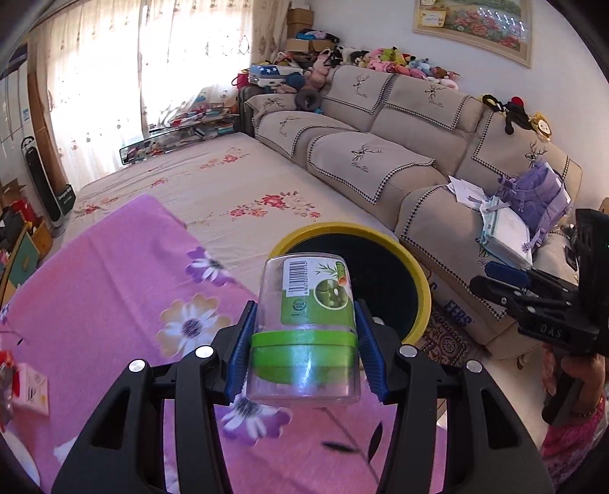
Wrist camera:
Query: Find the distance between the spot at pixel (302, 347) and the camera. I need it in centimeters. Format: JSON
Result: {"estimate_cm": 8.5}
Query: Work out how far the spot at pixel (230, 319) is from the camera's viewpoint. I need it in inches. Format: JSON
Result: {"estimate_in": 7.9}
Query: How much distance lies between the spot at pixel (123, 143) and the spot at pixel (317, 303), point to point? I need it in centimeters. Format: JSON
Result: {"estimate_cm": 271.9}
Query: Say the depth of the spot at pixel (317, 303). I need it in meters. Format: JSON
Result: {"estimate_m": 0.094}
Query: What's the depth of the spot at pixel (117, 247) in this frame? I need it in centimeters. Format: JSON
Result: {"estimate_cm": 23.7}
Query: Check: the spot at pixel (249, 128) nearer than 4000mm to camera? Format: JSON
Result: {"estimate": true}
